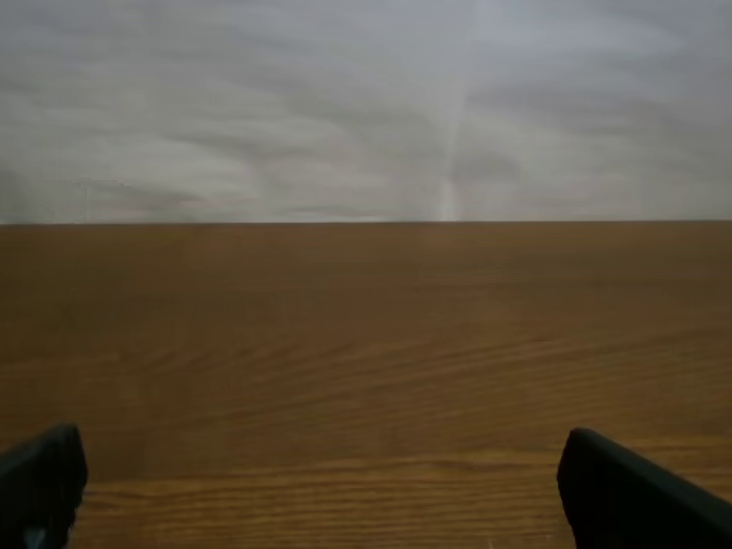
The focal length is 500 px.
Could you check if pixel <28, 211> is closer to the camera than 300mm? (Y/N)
N
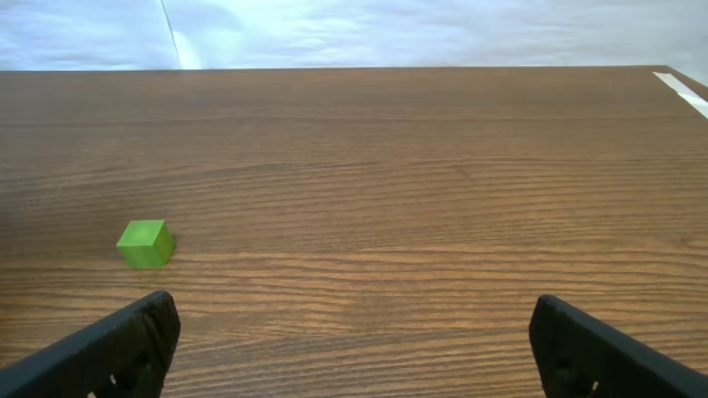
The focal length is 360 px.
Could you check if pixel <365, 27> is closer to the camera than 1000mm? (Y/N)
Y
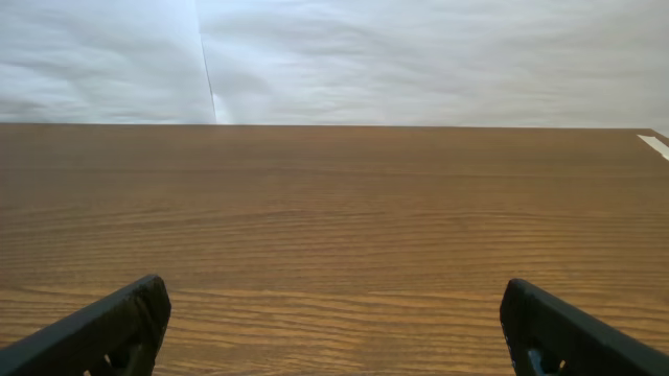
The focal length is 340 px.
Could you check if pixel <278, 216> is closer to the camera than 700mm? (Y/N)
Y
